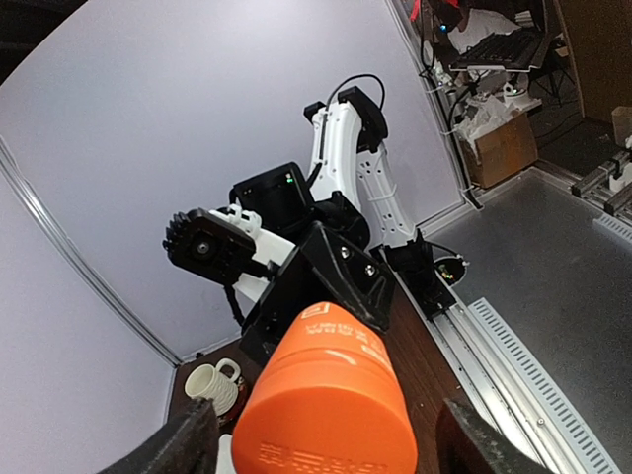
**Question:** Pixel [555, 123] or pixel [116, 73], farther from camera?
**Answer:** Pixel [555, 123].

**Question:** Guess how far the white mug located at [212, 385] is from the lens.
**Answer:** Roughly 64.7 centimeters.

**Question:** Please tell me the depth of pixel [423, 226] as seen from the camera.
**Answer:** Roughly 87.7 centimeters.

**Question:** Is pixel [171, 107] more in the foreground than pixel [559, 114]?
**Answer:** Yes.

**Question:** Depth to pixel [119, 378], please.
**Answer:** Roughly 71.6 centimeters.

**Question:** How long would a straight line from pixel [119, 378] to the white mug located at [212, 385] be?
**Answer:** Roughly 31.0 centimeters.

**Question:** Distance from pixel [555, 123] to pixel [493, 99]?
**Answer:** Roughly 245.7 centimeters.

